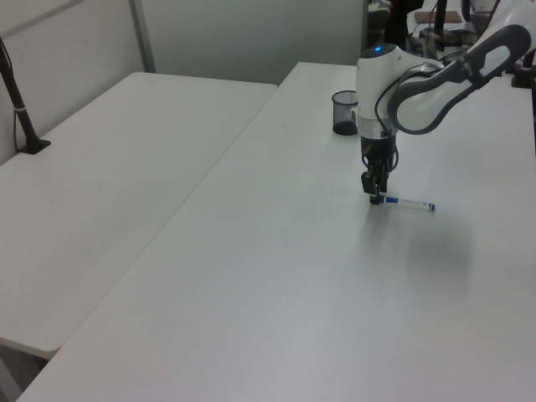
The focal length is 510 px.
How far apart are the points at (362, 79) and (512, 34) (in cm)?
27.9
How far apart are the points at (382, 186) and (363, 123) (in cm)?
20.9
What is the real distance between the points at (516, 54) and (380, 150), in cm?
33.0
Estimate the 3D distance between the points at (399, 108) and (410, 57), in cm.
13.0
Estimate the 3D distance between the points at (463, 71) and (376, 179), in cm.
33.9
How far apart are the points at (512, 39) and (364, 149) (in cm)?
37.0
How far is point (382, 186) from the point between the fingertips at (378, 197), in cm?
2.8
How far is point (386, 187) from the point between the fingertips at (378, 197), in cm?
3.0
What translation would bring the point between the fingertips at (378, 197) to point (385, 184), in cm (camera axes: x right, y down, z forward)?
1.6, -3.0, -0.1
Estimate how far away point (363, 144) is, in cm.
110.6
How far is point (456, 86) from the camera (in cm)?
87.5
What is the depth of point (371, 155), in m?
1.10
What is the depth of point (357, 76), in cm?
101.8
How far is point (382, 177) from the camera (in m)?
1.14
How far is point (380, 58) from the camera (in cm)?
96.7
